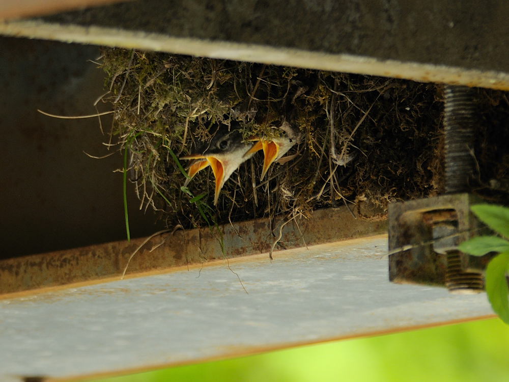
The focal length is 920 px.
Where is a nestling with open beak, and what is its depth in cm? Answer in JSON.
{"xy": [221, 155], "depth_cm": 56.5}
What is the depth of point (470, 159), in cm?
43.1
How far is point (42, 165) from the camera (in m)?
0.67
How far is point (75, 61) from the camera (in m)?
0.66
